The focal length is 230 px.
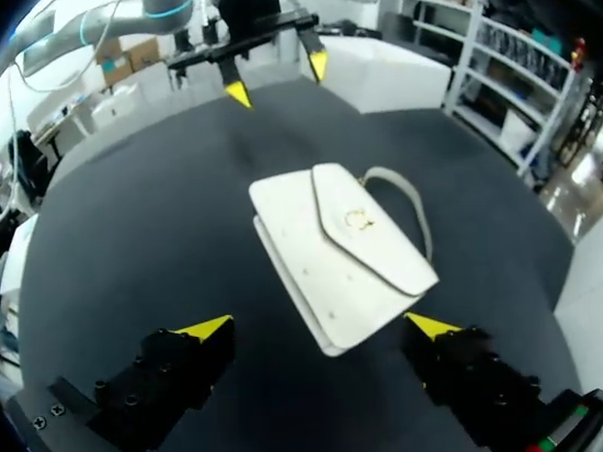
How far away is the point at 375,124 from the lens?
1.520ft

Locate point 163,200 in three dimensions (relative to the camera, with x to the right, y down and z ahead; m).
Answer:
(-0.227, -0.043, 0.334)

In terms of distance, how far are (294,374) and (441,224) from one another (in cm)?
28.3

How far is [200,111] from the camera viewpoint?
1.730 ft

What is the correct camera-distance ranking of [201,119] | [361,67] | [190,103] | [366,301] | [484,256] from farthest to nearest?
[190,103] → [201,119] → [361,67] → [484,256] → [366,301]

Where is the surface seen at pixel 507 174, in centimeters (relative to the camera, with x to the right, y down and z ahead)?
(49.6, -13.0, 39.1)

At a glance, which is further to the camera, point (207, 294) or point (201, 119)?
point (201, 119)

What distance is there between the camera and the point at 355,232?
0.731 ft

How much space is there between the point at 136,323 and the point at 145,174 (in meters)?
0.292

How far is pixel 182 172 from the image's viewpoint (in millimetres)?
373

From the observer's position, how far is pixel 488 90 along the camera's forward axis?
180.7 centimetres

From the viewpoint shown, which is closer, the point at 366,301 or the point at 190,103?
the point at 366,301

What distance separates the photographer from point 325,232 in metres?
0.221

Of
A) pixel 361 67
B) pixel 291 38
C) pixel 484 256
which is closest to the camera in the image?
pixel 484 256

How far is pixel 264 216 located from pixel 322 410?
0.671ft

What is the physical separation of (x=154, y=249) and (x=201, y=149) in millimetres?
226

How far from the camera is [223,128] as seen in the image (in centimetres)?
45.8

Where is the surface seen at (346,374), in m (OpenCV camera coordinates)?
(0.043, 0.146, 0.192)

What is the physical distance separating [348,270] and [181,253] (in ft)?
0.694

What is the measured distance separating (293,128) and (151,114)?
19.96 inches

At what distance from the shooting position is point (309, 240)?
220 mm

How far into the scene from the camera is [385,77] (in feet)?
1.409

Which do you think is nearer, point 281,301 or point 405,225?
point 281,301
